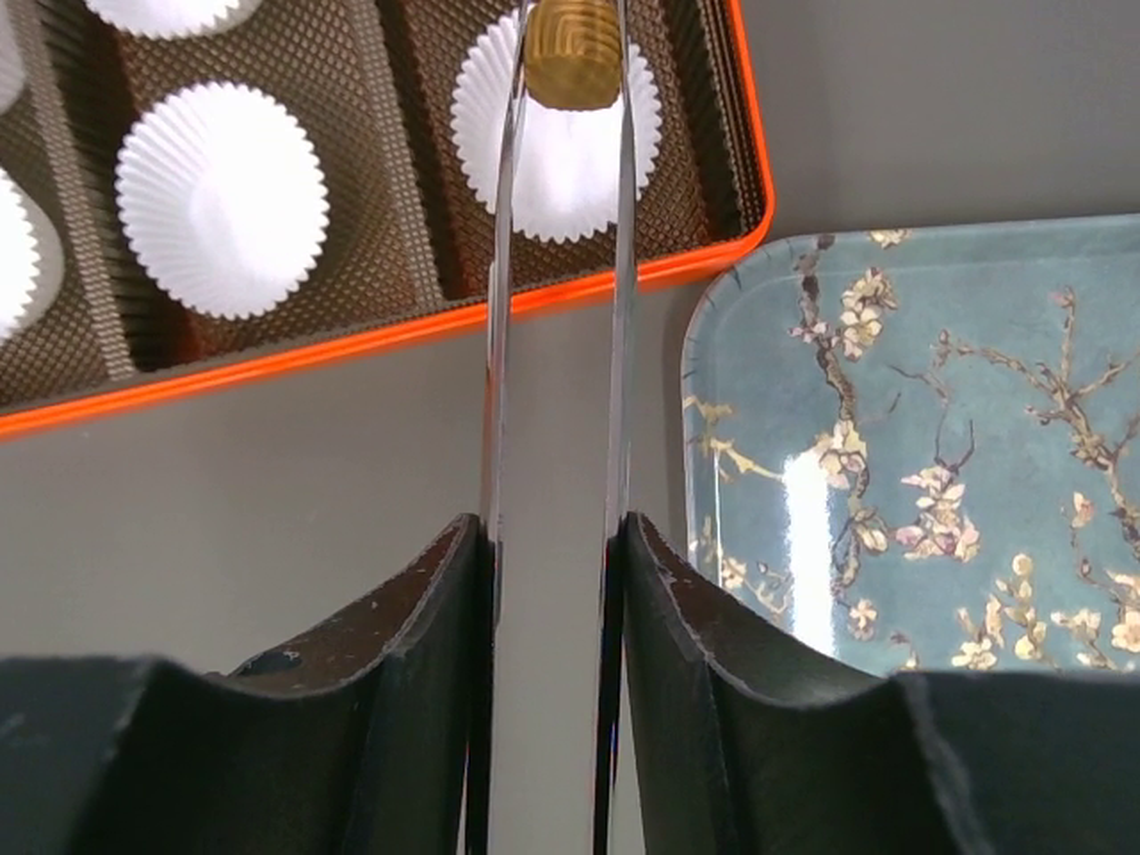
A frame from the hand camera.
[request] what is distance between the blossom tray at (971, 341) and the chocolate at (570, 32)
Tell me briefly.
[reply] approx 0.185 m
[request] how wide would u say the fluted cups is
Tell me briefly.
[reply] Somewhere near 0.070 m.
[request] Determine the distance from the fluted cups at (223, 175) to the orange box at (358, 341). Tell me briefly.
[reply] It comes to 0.077 m.
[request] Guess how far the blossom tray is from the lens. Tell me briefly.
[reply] Maybe 0.254 m.
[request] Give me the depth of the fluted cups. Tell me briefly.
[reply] About 0.228 m.
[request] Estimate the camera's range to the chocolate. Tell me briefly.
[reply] 0.156 m from the camera.
